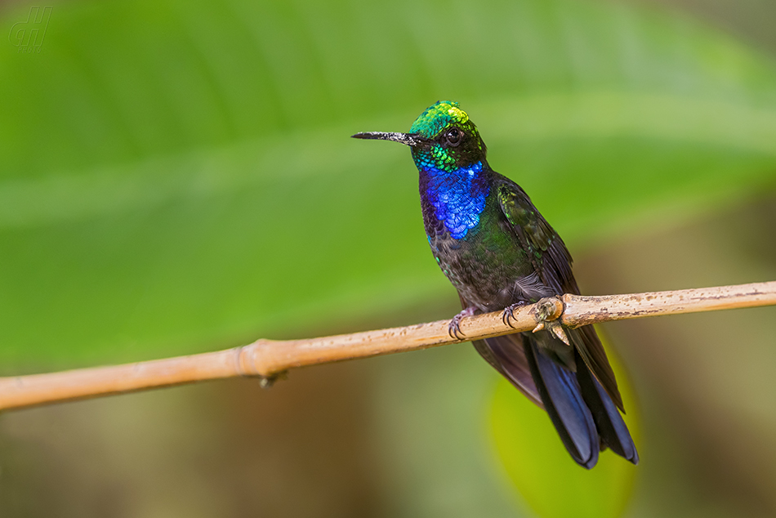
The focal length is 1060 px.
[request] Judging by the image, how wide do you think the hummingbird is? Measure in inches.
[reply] 1.2
